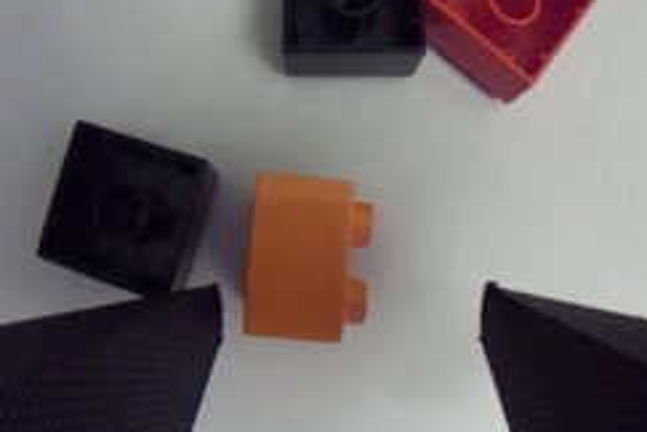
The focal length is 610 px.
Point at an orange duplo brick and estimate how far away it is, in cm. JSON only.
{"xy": [310, 217], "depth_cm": 11.5}
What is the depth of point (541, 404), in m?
0.09
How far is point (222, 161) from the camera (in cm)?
14.6
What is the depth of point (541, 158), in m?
0.15
